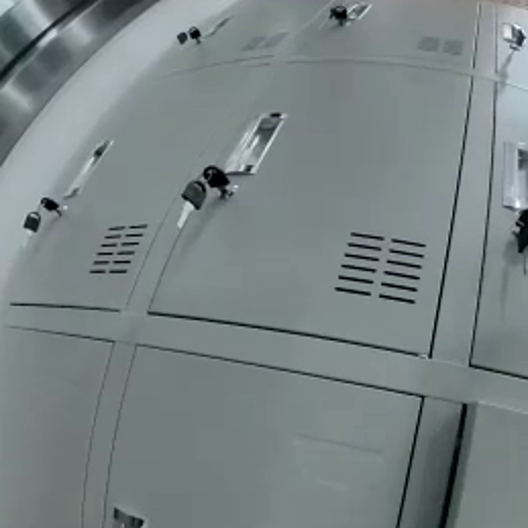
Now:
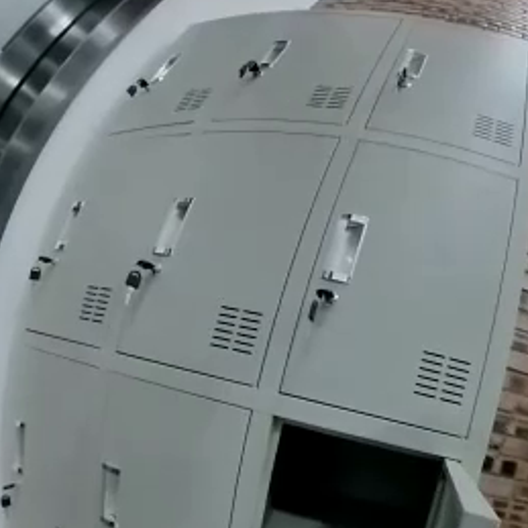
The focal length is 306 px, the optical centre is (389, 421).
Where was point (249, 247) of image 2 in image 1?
[386, 164]
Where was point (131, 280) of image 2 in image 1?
[190, 194]
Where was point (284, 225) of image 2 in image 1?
[433, 145]
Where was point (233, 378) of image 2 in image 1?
[384, 343]
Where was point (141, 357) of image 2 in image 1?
[196, 317]
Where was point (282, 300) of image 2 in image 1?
[454, 228]
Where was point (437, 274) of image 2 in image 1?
out of view
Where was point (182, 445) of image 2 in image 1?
[279, 469]
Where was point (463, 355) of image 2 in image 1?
out of view
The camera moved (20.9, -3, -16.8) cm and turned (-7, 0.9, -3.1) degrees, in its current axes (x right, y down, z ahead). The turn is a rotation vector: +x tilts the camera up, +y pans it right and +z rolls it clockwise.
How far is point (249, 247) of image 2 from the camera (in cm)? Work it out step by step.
Same point in image 1: (386, 164)
Lens distortion: too large to triangulate
Depth ~ 38.5 cm
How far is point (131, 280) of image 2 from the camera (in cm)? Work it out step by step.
Same point in image 1: (190, 194)
Lens distortion: too large to triangulate
Depth ~ 34.7 cm
